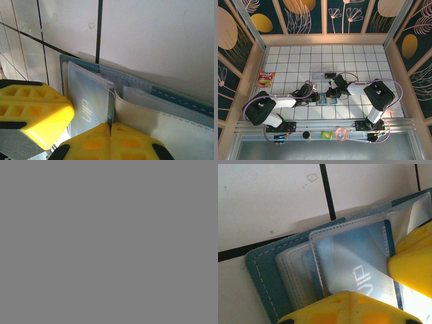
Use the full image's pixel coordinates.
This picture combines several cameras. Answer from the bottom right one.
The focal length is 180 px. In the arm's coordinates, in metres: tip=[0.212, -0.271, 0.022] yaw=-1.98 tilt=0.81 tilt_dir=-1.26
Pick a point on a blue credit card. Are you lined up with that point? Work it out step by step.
Blue credit card: at (356, 262)
Spot straight below the gripper: (331, 294)
Offset right in the image ~ 0.008 m
Offset up in the image ~ 0.019 m
Image right, in the arm's axes = (cos(yaw), sin(yaw)) = (cos(-1.98), sin(-1.98)) = (-0.398, -0.917)
Image up, in the arm's axes = (-sin(yaw), cos(yaw)) = (0.917, -0.398)
Move = offset right * image right + offset up * image up = 0.008 * (-0.398, -0.917) + 0.019 * (0.917, -0.398) = (0.014, -0.015) m
Target = tip + move = (0.212, -0.271) + (0.014, -0.015) = (0.226, -0.286) m
Distance to move = sqrt(0.014**2 + (-0.015)**2) = 0.021 m
Lined up (within 0.02 m)? 0.021 >= 0.02, so no
